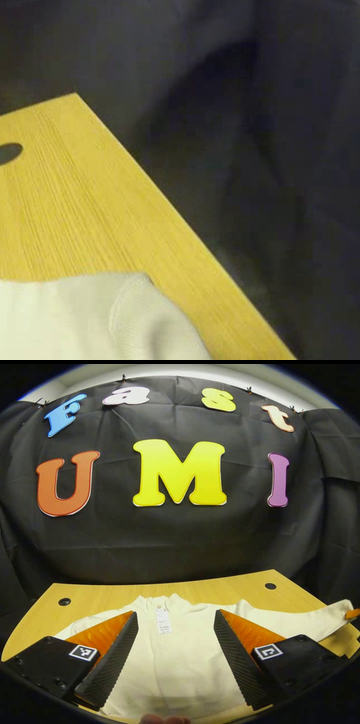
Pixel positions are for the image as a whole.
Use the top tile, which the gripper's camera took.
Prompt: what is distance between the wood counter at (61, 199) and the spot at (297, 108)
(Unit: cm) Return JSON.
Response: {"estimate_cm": 42.2}

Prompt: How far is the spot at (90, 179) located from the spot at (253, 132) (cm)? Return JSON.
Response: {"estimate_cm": 39.4}

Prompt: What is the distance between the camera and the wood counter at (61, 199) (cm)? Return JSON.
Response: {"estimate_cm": 34.0}

